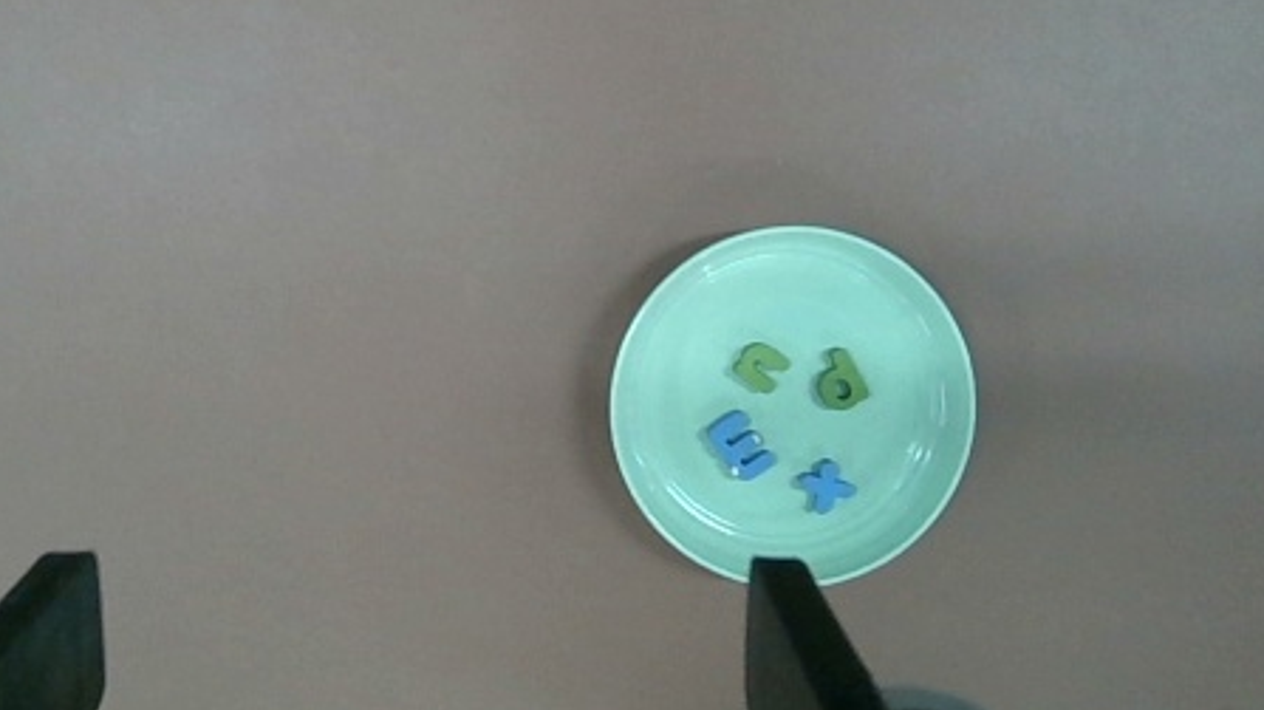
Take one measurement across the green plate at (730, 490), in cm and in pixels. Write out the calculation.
Real size ≈ 19.8 cm
Edges: (612, 404), (974, 404)
Size in pixels = 974 - 612 = 362 px
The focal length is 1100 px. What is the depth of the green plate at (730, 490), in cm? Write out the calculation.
Distance = focal length × real size / size in pixels = 1100 × 19.8 / 362 = 60.2 cm
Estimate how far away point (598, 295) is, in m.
0.624
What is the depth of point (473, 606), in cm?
63.0
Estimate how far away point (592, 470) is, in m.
0.626
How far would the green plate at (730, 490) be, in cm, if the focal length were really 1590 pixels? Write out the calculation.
Distance = focal length × real size / size in pixels = 1590 × 19.8 / 362 = 87.0 cm
